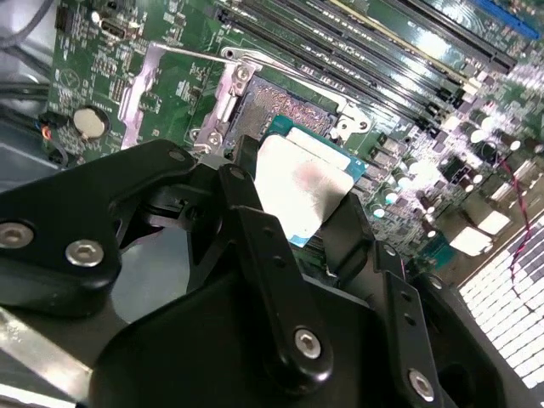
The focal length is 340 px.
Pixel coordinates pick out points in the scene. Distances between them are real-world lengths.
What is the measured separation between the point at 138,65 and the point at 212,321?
0.19 meters

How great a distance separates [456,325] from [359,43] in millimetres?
156

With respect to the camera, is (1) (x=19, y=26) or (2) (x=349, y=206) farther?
(1) (x=19, y=26)

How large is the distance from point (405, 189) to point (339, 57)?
10.6cm

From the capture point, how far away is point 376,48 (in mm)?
192

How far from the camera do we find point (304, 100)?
0.687 ft

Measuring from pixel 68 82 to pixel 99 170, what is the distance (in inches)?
6.62

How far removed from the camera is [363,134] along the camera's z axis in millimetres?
222

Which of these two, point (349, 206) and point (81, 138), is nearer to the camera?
point (349, 206)

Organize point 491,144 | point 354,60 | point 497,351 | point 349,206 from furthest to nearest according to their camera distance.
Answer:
point 491,144 > point 354,60 > point 349,206 > point 497,351

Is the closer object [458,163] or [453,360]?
[453,360]

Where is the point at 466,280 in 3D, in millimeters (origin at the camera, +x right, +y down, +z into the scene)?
(139, 56, 238)

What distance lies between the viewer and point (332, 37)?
0.19m

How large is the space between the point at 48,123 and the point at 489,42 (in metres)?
0.27

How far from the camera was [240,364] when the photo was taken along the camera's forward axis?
6.2cm

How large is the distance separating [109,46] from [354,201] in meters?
0.17

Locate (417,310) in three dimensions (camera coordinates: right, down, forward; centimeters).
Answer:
(4.0, 3.0, 9.2)

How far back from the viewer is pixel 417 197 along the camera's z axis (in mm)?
246

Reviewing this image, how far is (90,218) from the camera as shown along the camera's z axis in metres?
0.07

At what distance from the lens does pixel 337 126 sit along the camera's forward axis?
21.4cm

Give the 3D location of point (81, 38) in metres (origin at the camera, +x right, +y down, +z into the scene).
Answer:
(-0.113, -0.097, 0.198)

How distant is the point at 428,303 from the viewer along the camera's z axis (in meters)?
0.11

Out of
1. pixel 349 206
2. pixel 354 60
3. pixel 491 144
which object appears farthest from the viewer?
pixel 491 144
